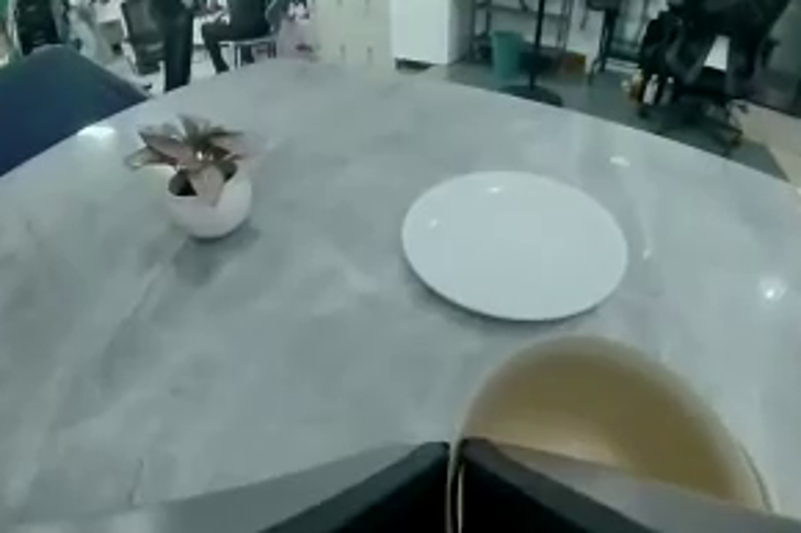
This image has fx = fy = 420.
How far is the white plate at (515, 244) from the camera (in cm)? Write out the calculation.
Actual size ≈ 15.4 cm
Edge pixels: (401, 247), (628, 247)
Size in pixels = 628 − 401 = 227 px
Depth = focal length × actual size ÷ size in pixels = 420 × 15.4 ÷ 227 = 28.5 cm
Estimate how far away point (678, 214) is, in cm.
32.6
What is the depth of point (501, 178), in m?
0.337
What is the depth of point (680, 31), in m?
1.815
